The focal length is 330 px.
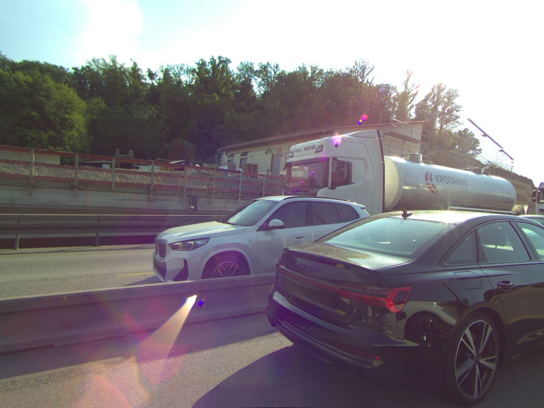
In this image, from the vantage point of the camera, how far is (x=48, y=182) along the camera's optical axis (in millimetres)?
14951

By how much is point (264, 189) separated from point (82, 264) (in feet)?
48.8

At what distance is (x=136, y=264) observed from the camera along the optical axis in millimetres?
7640

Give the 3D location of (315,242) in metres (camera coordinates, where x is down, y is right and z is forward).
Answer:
(0.34, 0.40, 3.09)

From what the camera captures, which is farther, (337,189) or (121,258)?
(337,189)

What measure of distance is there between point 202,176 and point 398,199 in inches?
412

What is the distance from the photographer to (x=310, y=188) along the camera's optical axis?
1009 centimetres

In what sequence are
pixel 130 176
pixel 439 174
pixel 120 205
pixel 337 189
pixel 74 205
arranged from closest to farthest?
pixel 337 189 < pixel 439 174 < pixel 74 205 < pixel 120 205 < pixel 130 176

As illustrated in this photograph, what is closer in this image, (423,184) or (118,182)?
(423,184)

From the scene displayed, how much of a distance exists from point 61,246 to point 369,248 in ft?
32.4

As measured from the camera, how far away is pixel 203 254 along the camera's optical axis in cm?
500

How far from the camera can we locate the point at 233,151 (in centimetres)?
3830

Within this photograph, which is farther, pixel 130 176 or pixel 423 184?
pixel 130 176

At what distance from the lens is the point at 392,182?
11993 millimetres

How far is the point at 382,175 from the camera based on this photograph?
1218 centimetres

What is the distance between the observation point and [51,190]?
15020 millimetres

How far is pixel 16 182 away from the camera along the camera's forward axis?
565 inches

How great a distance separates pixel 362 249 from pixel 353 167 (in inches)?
332

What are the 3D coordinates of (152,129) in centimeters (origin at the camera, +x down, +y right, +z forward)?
(-1600, -2657, 7554)

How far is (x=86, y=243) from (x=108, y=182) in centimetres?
625

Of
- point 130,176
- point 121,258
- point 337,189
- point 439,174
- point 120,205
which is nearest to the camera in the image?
point 121,258

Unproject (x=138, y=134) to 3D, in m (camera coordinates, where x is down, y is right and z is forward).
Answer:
(-14.74, -29.56, 75.13)

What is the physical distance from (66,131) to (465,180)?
58.0m
